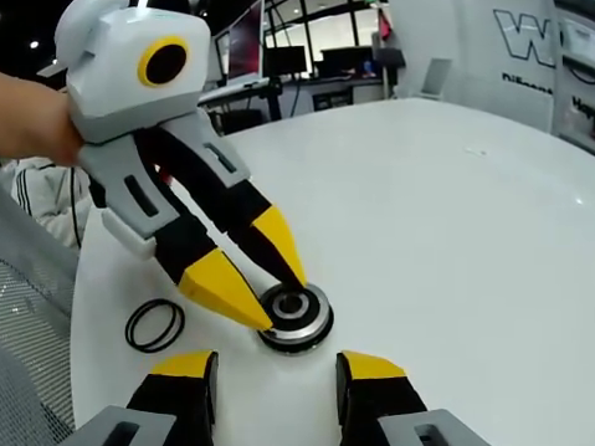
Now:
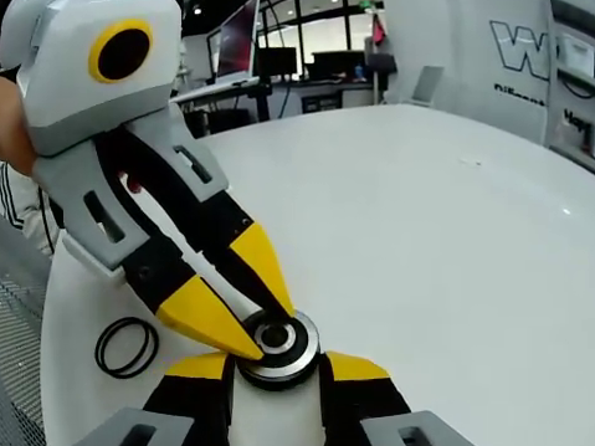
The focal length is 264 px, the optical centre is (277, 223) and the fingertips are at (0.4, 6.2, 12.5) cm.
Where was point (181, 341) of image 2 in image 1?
[204, 315]
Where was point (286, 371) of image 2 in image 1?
[300, 333]
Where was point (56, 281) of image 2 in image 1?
[85, 270]
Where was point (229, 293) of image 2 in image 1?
[247, 268]
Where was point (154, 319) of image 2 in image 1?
[180, 297]
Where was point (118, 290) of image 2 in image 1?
[147, 264]
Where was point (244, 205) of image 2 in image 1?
[263, 192]
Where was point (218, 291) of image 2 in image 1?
[237, 265]
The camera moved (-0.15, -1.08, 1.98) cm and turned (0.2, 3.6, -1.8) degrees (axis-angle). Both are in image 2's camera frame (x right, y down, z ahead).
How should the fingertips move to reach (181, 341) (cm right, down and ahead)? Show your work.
Match in image 1: (204, 315)
Lens distortion: too large to triangulate
Estimated depth ≈ 13.8 cm
Right of the camera ≈ -5.6 cm
Down from the camera ≈ 7.0 cm
Offset = (right, down, depth) - fingertips = (-5.6, 7.0, 13.8) - (0.4, 6.2, 12.5) = (-6.0, 0.8, 1.3) cm
Is that point where the fingertips would close? no
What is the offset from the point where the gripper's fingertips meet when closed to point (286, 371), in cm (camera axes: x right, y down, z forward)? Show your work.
Match in image 1: (300, 333)
Lens distortion: too large to triangulate
Estimated depth ≈ 10.2 cm
Right of the camera ≈ 0.4 cm
Down from the camera ≈ 6.4 cm
Offset = (right, down, depth) - fingertips = (0.4, 6.4, 10.2) - (0.4, 6.2, 12.5) = (0.0, 0.2, -2.3) cm
Is that point where the fingertips would close? yes
